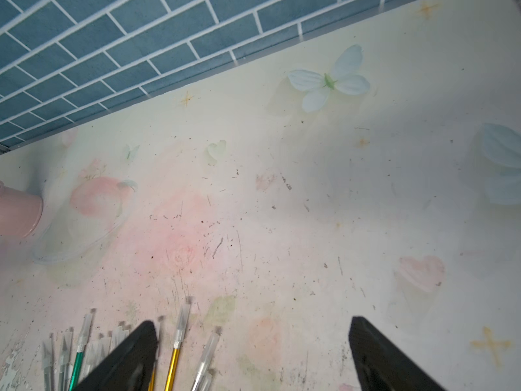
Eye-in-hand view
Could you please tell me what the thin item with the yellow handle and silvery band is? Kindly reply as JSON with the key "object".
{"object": "paintbrush"}
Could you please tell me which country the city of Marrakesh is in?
Morocco
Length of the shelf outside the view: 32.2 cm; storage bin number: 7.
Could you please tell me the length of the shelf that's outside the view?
32.2 cm
Is 20 in more than the distance from the fingertips to the point @ <173, 362>? Reply YES or NO.
YES.
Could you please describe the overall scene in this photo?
The photo looks at a pale, paint-stained surface decorated with faint flowers, hearts and crosses, next to an area with a blue brick pattern. Several slender brushes lie along the lower left, and part of a pink object shows at the left edge. Two dark gripper fingers reach in from the bottom.
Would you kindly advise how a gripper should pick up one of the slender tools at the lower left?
Close the fingers gently across the middle of its handle, keeping clear of the bristles and the neighbouring tools.
